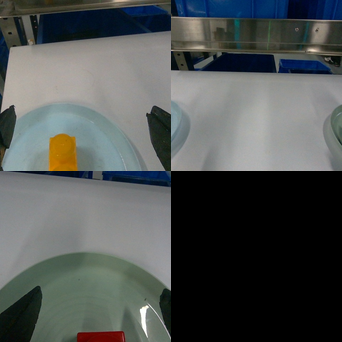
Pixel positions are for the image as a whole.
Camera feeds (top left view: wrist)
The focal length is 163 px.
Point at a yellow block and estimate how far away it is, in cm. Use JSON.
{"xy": [62, 154], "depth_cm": 16.6}
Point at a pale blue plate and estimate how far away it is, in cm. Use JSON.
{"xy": [111, 124], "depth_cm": 23.2}
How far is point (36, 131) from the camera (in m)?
0.23
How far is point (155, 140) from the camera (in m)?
0.09
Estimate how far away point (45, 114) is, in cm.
24.7
